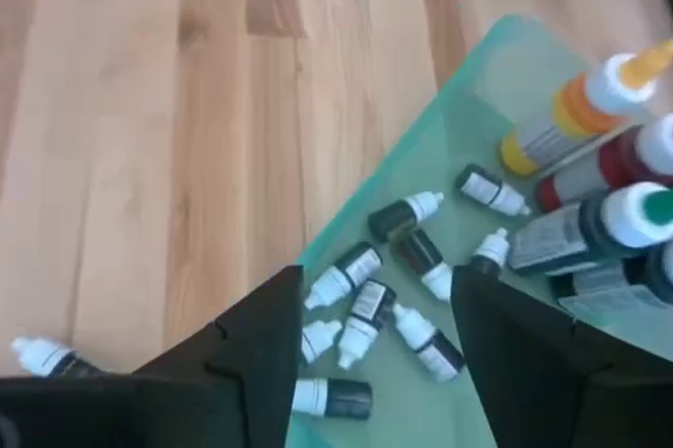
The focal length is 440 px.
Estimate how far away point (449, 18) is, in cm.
33.2
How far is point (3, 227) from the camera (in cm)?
23.2
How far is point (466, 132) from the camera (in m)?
0.301
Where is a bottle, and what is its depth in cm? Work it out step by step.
Position in the image: (601, 95)
Opposite edges: (578, 75), (611, 130)
Apparent size = sqrt((611 - 578)^2 + (130 - 75)^2) = 64 px
True size: about 3.3 cm
Distance = focal length * true size / apparent size = 440 * 3.3 / 64 = 22.7 cm
